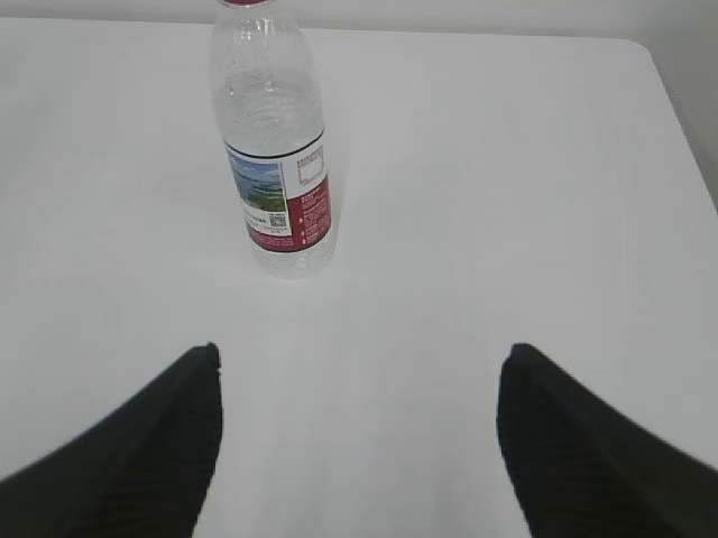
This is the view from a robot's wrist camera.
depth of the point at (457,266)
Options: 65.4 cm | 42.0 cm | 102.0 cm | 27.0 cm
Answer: 42.0 cm
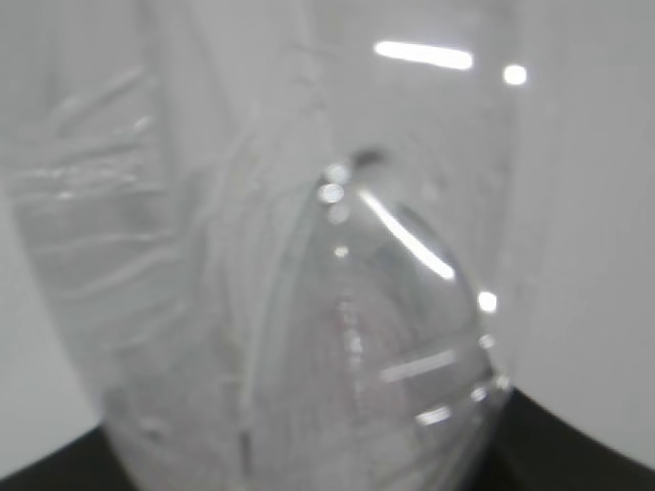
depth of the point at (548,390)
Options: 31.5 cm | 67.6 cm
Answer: 31.5 cm
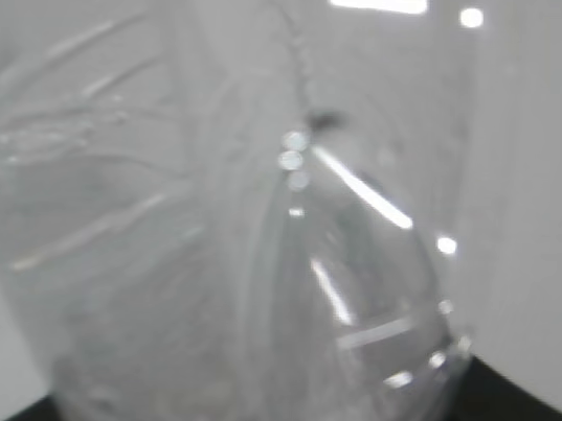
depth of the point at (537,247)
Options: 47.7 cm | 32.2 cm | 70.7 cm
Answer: 32.2 cm
